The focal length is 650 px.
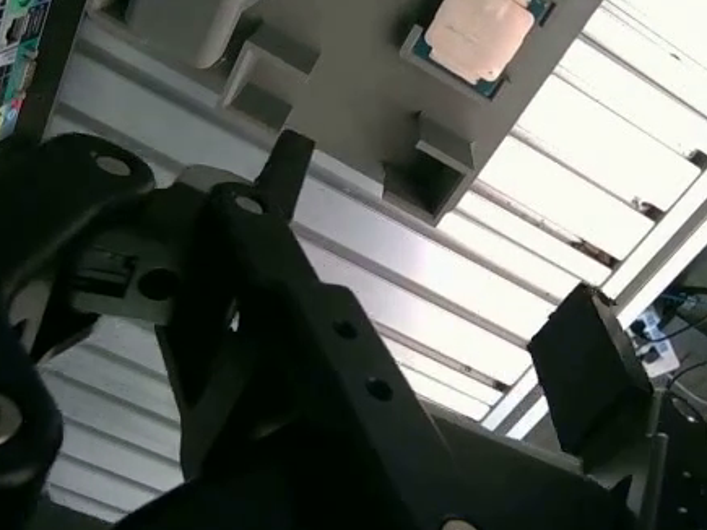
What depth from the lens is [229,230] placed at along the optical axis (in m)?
0.098

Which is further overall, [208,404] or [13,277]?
[208,404]

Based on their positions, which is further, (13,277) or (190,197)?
(190,197)

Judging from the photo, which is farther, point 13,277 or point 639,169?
point 639,169

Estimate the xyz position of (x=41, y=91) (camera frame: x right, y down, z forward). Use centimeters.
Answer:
(-16.3, -9.1, 34.6)

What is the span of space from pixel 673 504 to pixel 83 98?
36.2cm

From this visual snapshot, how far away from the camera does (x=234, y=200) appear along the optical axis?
108 mm

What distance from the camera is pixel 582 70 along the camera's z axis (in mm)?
332

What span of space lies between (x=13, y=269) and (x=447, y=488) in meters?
0.054

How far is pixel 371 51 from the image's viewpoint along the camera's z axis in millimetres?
332

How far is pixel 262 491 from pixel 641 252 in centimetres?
36.7

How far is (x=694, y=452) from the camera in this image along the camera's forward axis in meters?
0.098

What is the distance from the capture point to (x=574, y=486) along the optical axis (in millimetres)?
88

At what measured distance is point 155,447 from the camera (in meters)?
0.509

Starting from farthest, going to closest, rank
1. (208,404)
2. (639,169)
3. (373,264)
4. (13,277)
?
1. (373,264)
2. (639,169)
3. (208,404)
4. (13,277)

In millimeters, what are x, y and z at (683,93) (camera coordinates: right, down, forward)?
(178, -93, 334)

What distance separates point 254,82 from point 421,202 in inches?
4.30

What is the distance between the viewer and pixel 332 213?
38.8cm

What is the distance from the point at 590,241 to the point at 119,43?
0.951ft

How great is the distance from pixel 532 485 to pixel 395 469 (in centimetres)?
2.8

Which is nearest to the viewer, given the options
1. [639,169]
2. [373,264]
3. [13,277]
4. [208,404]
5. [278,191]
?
[13,277]

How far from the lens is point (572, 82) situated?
0.336 metres

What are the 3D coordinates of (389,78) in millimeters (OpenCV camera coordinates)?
(19, -98, 338)
